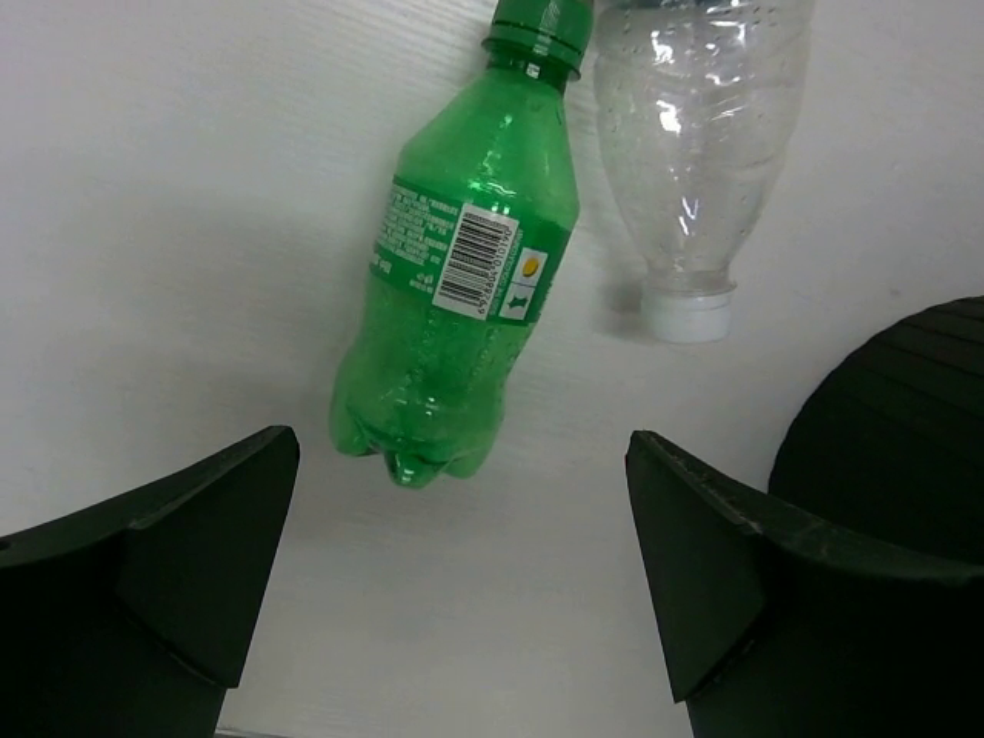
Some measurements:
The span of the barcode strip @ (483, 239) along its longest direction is 30 millimeters.
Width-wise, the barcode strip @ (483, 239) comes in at 16 millimeters.
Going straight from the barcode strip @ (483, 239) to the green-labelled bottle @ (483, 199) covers 11 millimeters.
